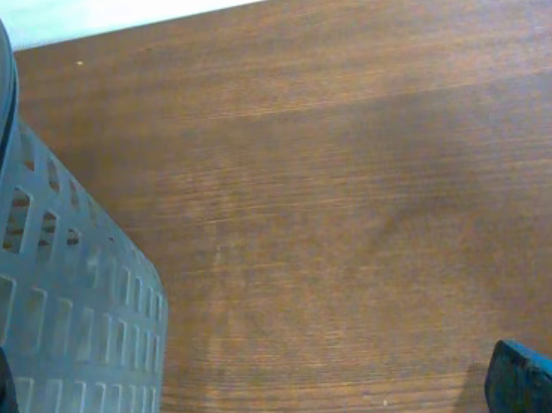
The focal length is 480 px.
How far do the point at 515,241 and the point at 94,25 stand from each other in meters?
0.506

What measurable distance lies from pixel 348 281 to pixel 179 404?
0.169 m

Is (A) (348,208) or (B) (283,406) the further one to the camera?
(A) (348,208)

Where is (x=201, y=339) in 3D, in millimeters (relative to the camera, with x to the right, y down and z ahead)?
(-63, 112, 404)

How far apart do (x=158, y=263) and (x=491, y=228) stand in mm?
285

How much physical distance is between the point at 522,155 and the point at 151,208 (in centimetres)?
33.4

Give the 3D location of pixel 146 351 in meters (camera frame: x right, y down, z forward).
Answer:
(-0.096, 0.108, 0.355)

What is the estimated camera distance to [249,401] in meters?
0.377

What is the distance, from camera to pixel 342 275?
15.79 inches

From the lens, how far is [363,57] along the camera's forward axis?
47.9cm

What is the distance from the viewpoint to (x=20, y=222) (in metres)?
0.204

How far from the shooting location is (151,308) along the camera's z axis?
1.226 ft

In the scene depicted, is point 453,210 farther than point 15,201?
Yes

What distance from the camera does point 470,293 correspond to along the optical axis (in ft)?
1.235

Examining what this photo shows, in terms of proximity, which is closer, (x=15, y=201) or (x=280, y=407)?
(x=15, y=201)

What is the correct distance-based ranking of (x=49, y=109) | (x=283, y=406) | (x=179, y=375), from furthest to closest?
(x=49, y=109) → (x=179, y=375) → (x=283, y=406)

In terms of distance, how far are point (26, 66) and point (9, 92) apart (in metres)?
0.484

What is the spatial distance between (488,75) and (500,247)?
6.45 inches

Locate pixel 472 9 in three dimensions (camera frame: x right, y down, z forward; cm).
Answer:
(19.1, -19.2, 47.5)

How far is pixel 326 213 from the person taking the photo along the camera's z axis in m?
0.425

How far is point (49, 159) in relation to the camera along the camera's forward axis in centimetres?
23.1

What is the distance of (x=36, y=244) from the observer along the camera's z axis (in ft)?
0.669

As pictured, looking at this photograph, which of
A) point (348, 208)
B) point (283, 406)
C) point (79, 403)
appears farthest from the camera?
point (348, 208)
